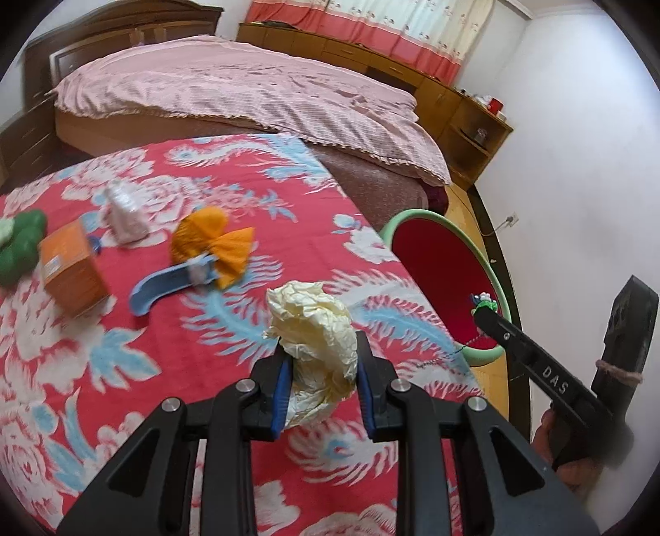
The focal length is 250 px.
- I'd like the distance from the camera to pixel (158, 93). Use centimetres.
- 55.5 centimetres
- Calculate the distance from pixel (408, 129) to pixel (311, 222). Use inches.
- 25.1 inches
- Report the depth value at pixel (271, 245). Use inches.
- 8.7 inches
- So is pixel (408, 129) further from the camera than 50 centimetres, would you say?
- Yes
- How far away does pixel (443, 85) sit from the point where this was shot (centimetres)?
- 187.5 centimetres
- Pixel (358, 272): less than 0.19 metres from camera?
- No
